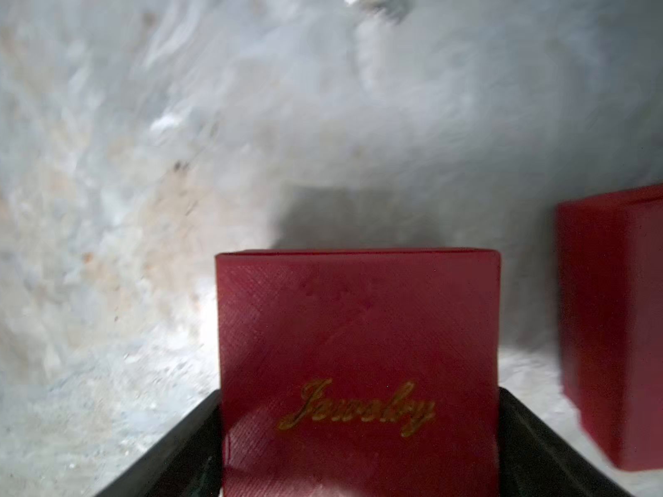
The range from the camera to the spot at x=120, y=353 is 0.137 meters.
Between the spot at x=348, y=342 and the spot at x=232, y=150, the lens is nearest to the spot at x=348, y=342.
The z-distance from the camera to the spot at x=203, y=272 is 0.124 meters.
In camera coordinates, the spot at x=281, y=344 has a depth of 0.077 meters.
